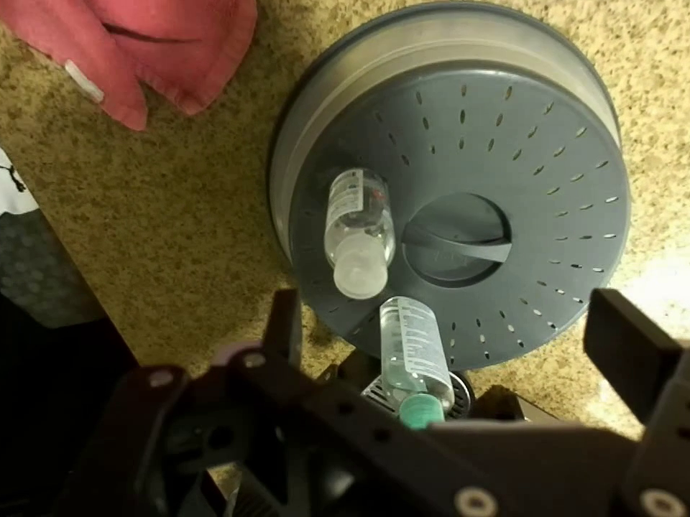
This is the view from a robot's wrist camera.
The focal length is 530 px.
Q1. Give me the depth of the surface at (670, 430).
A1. 8.7 centimetres

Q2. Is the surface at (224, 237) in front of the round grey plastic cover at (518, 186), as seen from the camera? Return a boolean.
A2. False

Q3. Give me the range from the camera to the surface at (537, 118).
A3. 28.9 centimetres

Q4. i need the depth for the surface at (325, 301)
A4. 35.0 centimetres

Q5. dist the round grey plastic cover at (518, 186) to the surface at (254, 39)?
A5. 19.8 centimetres

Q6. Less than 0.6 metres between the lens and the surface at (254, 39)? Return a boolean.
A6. True

